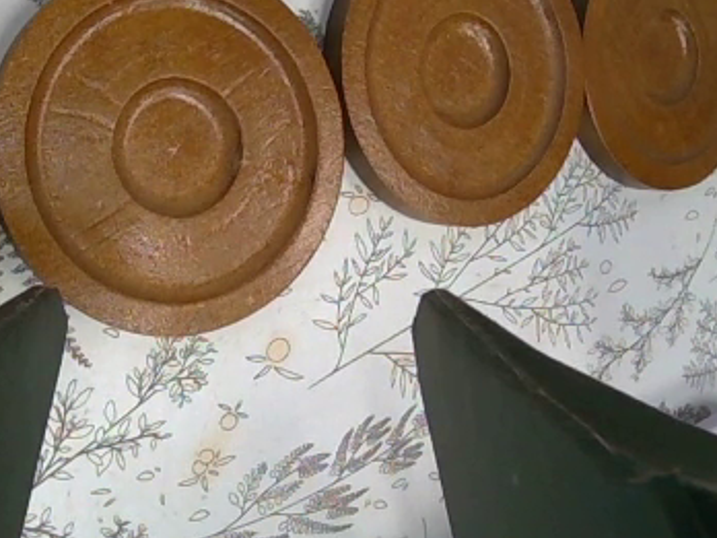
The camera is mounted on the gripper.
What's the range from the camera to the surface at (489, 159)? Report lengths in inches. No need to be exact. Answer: 11 inches
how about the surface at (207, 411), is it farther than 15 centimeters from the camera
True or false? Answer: true
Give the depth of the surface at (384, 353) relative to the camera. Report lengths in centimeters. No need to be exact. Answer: 29 centimeters
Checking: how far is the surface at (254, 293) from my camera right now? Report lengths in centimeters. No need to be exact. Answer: 24 centimeters
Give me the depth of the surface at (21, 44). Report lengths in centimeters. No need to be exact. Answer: 19 centimeters
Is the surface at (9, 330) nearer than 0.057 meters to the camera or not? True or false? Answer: false
